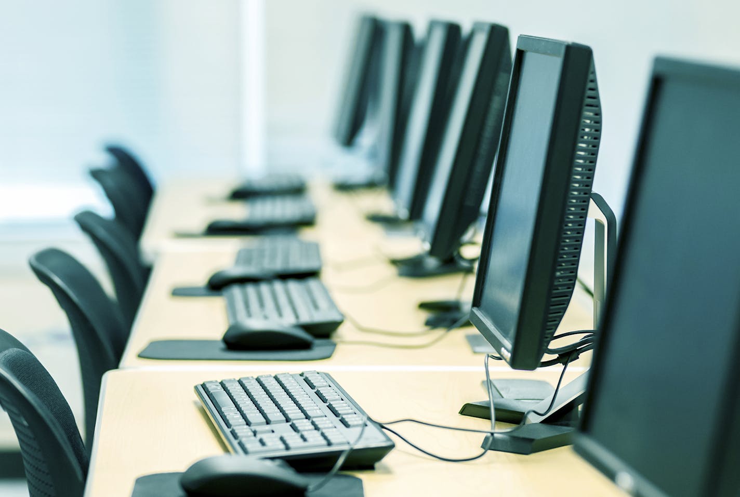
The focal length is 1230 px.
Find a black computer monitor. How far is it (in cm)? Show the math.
Position in the image: (538, 199)
Edge pixels: (514, 367), (562, 42)
Span in pixels = sqrt((562 - 514)^2 + (367 - 42)^2) = 329 px
Real span: about 32.9 cm
Distance from the camera = focal length * real span / span in pixels = 1230 * 32.9 / 329 = 123.0 cm
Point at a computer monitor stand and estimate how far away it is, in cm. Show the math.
Position in the image: (539, 390)
Edge pixels: (515, 453), (615, 217)
Span in pixels = sqrt((615 - 515)^2 + (453 - 217)^2) = 256 px
Real span: about 27.3 cm
Distance from the camera = focal length * real span / span in pixels = 1230 * 27.3 / 256 = 131.2 cm
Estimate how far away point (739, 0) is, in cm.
165.2
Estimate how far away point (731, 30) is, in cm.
166.9
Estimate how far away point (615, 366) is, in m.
1.043
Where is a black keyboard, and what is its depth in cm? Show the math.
Position in the image: (293, 420)
Edge pixels: (198, 397), (392, 442)
Span in pixels = sqrt((392 - 198)^2 + (442 - 397)^2) = 199 px
Real span: about 20.6 cm
Distance from the camera = focal length * real span / span in pixels = 1230 * 20.6 / 199 = 127.3 cm
